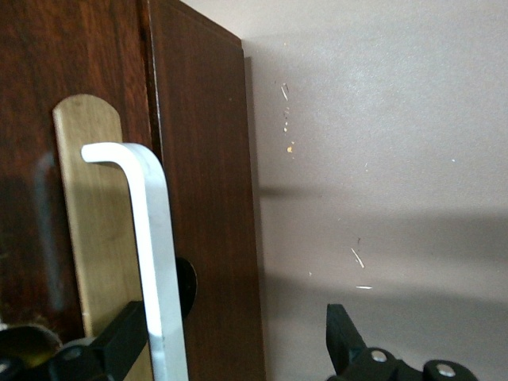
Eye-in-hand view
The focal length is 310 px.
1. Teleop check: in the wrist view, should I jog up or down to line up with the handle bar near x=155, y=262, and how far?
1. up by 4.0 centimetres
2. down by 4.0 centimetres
1
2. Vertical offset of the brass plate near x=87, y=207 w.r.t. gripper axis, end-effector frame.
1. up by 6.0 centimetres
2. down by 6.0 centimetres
1
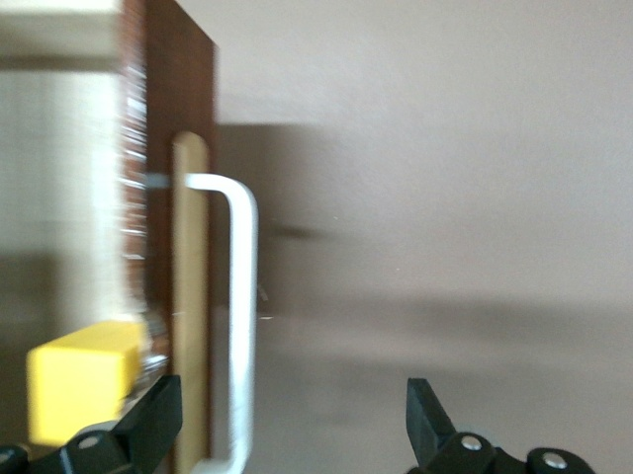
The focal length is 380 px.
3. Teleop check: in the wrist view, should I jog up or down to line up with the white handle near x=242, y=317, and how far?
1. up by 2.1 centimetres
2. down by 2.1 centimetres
1
